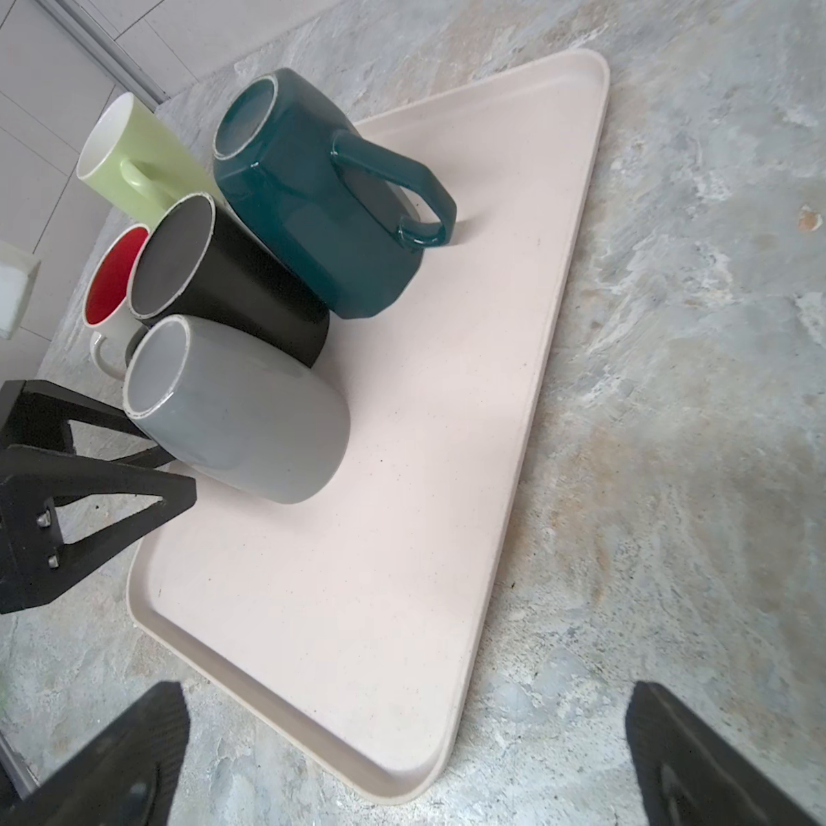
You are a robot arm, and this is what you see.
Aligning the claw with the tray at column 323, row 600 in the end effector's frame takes 48 millimetres to the left and 106 millimetres down.
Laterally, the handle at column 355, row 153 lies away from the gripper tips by 28 millimetres to the left.
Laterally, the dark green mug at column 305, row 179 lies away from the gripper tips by 54 millimetres to the left.
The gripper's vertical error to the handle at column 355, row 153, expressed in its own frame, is 103 millimetres up.
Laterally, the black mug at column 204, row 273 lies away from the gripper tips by 115 millimetres to the left.
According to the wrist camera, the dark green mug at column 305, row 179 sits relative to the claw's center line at 92 millimetres up.
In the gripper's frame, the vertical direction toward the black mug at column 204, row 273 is up.
